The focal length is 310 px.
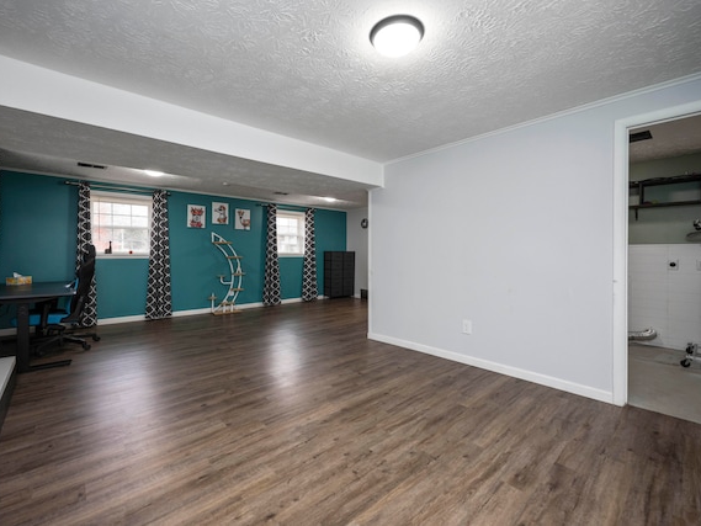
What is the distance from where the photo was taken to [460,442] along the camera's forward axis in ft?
6.54

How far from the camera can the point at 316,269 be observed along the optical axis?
794cm

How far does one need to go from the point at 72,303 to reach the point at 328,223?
5.63m

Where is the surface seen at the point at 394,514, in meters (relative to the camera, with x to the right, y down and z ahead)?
(0.20, 1.14, 1.42)

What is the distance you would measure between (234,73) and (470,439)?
9.29 ft

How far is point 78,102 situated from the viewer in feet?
6.87

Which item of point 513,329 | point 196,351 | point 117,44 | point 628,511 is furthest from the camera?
point 196,351

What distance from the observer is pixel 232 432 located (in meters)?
2.03

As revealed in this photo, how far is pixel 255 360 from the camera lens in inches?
135

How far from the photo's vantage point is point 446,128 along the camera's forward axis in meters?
3.03

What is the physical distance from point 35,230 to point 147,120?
12.4 ft

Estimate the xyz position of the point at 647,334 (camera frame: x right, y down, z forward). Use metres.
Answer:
(3.62, 0.88, 3.98)

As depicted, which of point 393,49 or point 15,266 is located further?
point 15,266

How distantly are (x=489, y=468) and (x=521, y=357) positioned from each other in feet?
5.05

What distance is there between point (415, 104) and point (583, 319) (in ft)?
7.34

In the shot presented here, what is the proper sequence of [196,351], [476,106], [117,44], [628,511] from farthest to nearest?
1. [196,351]
2. [476,106]
3. [117,44]
4. [628,511]

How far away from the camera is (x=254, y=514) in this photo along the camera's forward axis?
1389mm

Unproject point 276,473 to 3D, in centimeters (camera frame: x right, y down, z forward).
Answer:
(-40, 113, 166)

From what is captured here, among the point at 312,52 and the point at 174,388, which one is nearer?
the point at 312,52

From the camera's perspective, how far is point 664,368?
3.24 m

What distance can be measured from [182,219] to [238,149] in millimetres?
3672

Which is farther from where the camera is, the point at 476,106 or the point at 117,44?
the point at 476,106

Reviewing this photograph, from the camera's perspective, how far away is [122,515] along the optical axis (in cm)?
135
